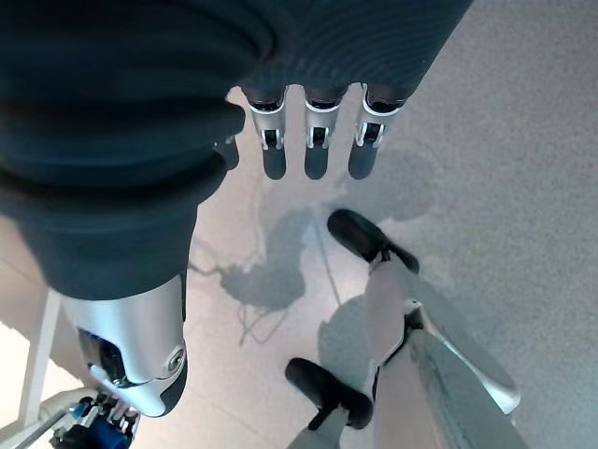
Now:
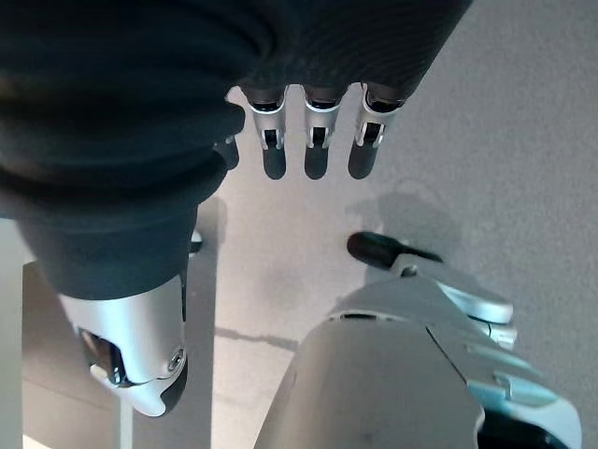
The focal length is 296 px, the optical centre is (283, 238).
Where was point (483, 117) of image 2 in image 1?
[519, 117]
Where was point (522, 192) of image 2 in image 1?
[521, 210]
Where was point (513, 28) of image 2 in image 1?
[590, 29]
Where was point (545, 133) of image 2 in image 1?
[571, 157]
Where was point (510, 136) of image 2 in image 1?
[536, 148]
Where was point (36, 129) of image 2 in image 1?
on the gripper
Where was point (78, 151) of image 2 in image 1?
on the gripper
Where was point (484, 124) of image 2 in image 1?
[516, 126]
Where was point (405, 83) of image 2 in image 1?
on the gripper
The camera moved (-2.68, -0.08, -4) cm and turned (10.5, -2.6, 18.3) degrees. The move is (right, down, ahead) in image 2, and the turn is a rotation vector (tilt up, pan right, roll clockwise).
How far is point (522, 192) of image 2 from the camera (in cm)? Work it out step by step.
Match in image 1: (521, 210)
Lens distortion: small
With the camera's turn undone = (521, 210) rotated by (-10.5, 2.6, -18.3) degrees = (525, 187)
Shift in y = 187 - 192 = -5 px, too small to triangulate
Depth by eye ≈ 55.0 cm
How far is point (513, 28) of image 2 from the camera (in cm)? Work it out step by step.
Match in image 1: (590, 29)
Lens distortion: too large to triangulate
Depth by eye ≈ 54.5 cm
